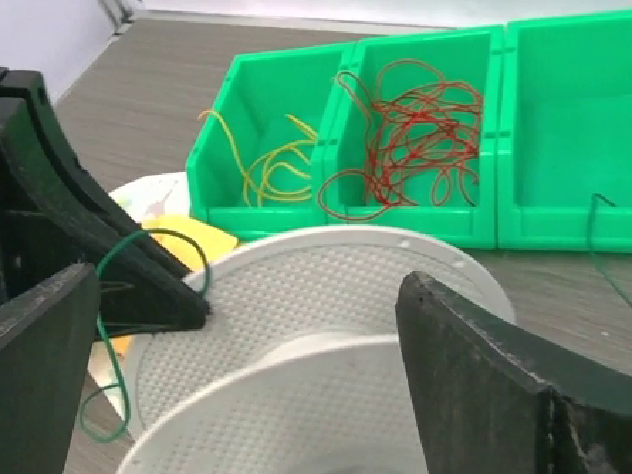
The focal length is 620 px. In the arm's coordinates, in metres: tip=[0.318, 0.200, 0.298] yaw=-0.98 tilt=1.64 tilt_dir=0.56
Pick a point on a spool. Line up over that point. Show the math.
Spool: at (274, 457)
Where the gripper would land: (349, 454)
Gap right in the image ≈ -0.026 m
Gap up in the image ≈ -0.001 m
Image right, in the arm's axes = (cos(yaw), sin(yaw)) = (cos(-0.98), sin(-0.98)) = (0.557, -0.830)
Image up, in the arm's axes = (-sin(yaw), cos(yaw)) = (0.830, 0.557)
Move = gap right × image right + gap up × image up = -0.026 × (0.557, -0.830) + (-0.001) × (0.830, 0.557) = (-0.015, 0.021) m
New position = tip + move = (0.318, 0.200) + (-0.015, 0.021) = (0.303, 0.221) m
Length of the move = √((-0.015)² + 0.021²) = 0.026 m
Lined up before moving (within 0.02 m)? 0.026 ≥ 0.02, so no
